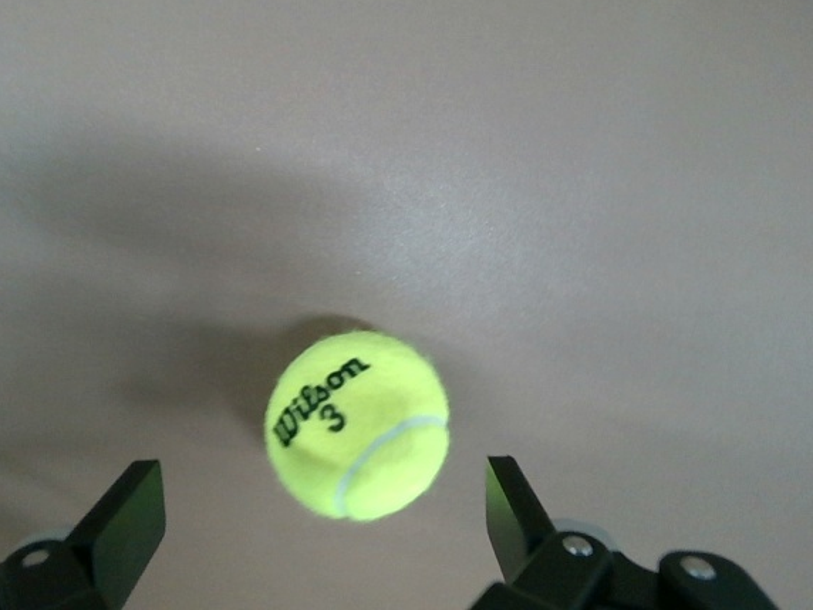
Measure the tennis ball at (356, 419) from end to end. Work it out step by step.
Real span ≈ 6.6 cm
Edge pixels: (356, 332), (356, 519)
Apparent span = 519 − 332 = 187 px
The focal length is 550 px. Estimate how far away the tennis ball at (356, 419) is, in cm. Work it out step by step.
Depth = focal length × real span / apparent span = 550 × 6.6 / 187 = 19.4 cm
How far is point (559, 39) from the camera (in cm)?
23.5
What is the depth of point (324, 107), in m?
0.227
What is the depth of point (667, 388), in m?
0.255
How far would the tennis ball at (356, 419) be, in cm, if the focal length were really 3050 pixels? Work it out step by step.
Depth = focal length × real span / apparent span = 3050 × 6.6 / 187 = 107.6 cm
